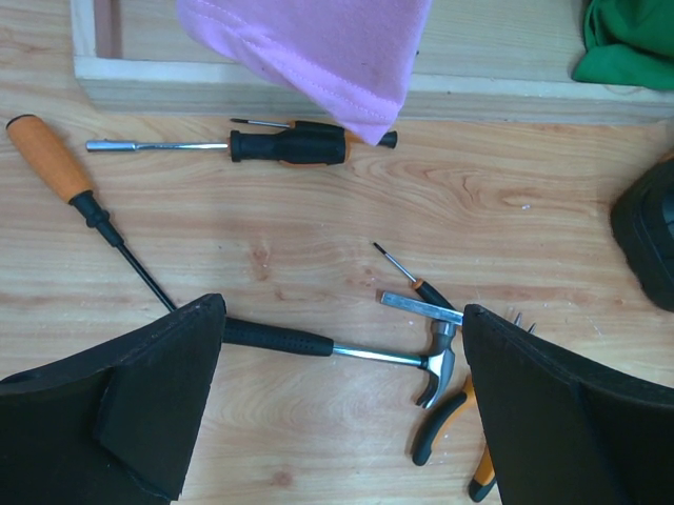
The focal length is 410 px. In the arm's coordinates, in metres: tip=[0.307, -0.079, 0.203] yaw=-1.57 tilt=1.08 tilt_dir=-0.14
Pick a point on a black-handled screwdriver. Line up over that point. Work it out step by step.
Black-handled screwdriver: pixel (296, 147)
Where the gripper would land: (282, 321)
Offset right in the picture: about 0.000 m
Offset up in the picture: about 0.134 m
Picture right, in the arm's axes = (cos(yaw), sin(yaw)) = (cos(-1.57), sin(-1.57)) = (0.001, -1.000)
Picture up, in the arm's axes = (-sin(yaw), cos(yaw)) = (1.000, 0.001)
Move = offset right * picture right + offset up * picture up = 0.000 * (0.001, -1.000) + 0.134 * (1.000, 0.001) = (0.134, 0.000) m
New position = tip + move = (0.307, -0.079) + (0.134, 0.000) = (0.441, -0.079) m
Length of the move = sqrt(0.134^2 + 0.000^2) = 0.134 m
Lined up already (within 0.02 m)? 0.134 >= 0.02, so no
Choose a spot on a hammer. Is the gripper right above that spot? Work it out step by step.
Hammer: pixel (249, 334)
Where the gripper would land: (282, 321)
Offset right in the picture: about -0.026 m
Offset up in the picture: about -0.011 m
Picture right, in the arm's axes = (cos(yaw), sin(yaw)) = (cos(-1.57), sin(-1.57)) = (0.001, -1.000)
Picture up, in the arm's axes = (-sin(yaw), cos(yaw)) = (1.000, 0.001)
Move = offset right * picture right + offset up * picture up = -0.026 * (0.001, -1.000) + (-0.011) * (1.000, 0.001) = (-0.011, 0.026) m
New position = tip + move = (0.307, -0.079) + (-0.011, 0.026) = (0.296, -0.053) m
Length of the move = sqrt((-0.011)^2 + 0.026^2) = 0.028 m
Lined up (within 0.02 m)? 0.028 >= 0.02, so no
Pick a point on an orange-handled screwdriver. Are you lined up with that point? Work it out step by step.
Orange-handled screwdriver: pixel (38, 144)
Where the gripper would land: (282, 321)
Offset right in the picture: about -0.176 m
Offset up in the picture: about 0.112 m
Picture right, in the arm's axes = (cos(yaw), sin(yaw)) = (cos(-1.57), sin(-1.57)) = (0.001, -1.000)
Picture up, in the arm's axes = (-sin(yaw), cos(yaw)) = (1.000, 0.001)
Move = offset right * picture right + offset up * picture up = -0.176 * (0.001, -1.000) + 0.112 * (1.000, 0.001) = (0.112, 0.176) m
New position = tip + move = (0.307, -0.079) + (0.112, 0.176) = (0.419, 0.097) m
Length of the move = sqrt(0.112^2 + 0.176^2) = 0.209 m
Lined up (within 0.02 m)? 0.209 >= 0.02, so no
